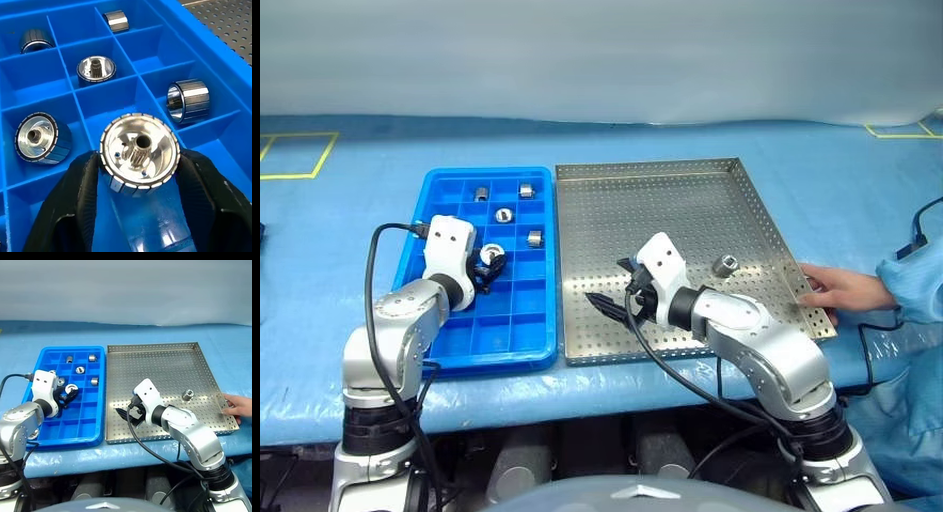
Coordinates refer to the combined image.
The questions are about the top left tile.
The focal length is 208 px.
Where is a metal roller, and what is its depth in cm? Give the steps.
Pixel: (139, 150)
Edge pixels: (99, 151), (179, 151)
Apparent span = 179 - 99 = 80 px
True span ≈ 3.9 cm
Depth = focal length · true span / apparent span = 208 · 3.9 / 80 = 10.1 cm
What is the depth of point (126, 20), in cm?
21.3
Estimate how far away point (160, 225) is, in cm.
12.9
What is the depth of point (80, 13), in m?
0.21
